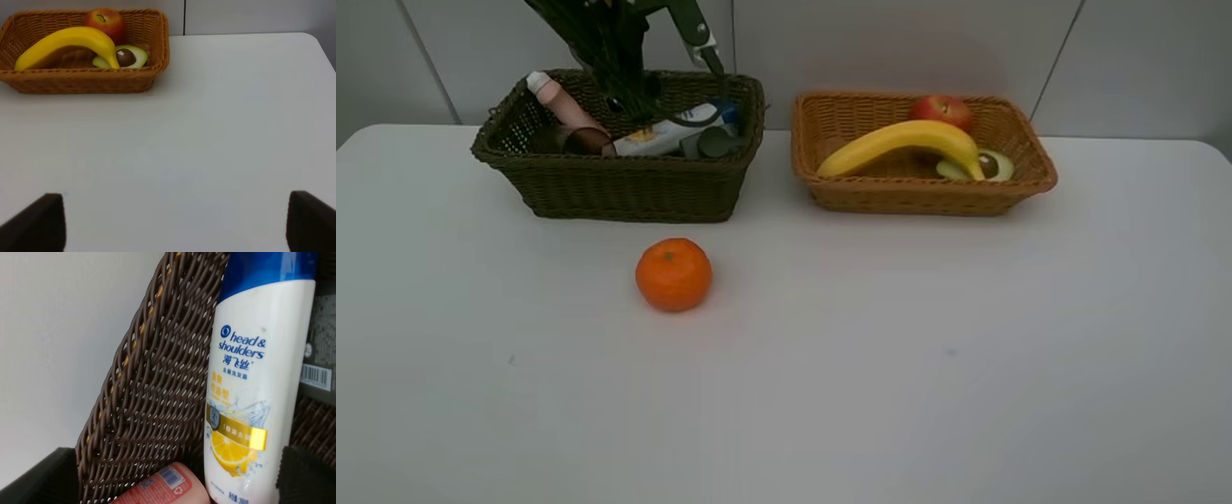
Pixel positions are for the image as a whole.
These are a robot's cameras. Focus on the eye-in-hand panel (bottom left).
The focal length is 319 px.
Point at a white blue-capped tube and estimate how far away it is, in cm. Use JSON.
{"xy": [251, 388], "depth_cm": 18.1}
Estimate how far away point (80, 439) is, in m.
0.22
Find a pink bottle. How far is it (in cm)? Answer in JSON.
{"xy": [168, 486], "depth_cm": 22.9}
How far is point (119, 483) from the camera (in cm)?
25.2
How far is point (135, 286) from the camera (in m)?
0.25
